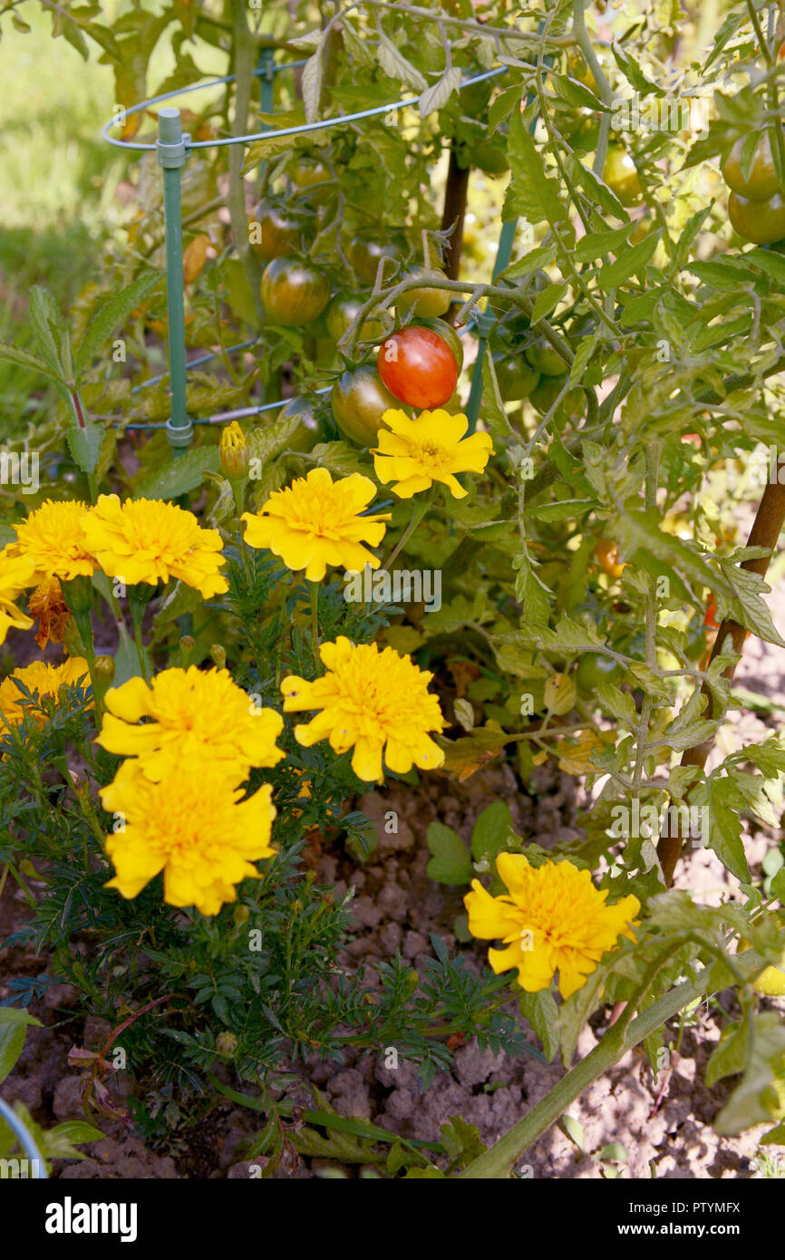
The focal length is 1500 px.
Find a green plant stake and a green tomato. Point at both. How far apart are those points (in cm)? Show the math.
Green plant stake: pixel (173, 235), depth ≈ 87.7 cm
Green tomato: pixel (362, 403), depth ≈ 79.3 cm
Offset across the image ≈ 15.8 cm
Depth offset = 87.7 − 79.3 = 8.4 cm
Straight-line distance = √(offset across the image² + depth offset²) = √(15.8² + 8.4²) = 17.9 cm
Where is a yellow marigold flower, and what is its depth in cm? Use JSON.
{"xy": [189, 723], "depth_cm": 63.9}
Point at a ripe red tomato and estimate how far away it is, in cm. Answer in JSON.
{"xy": [417, 367], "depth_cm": 76.9}
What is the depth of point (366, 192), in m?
0.972
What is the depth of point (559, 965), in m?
0.682
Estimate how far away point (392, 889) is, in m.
0.933
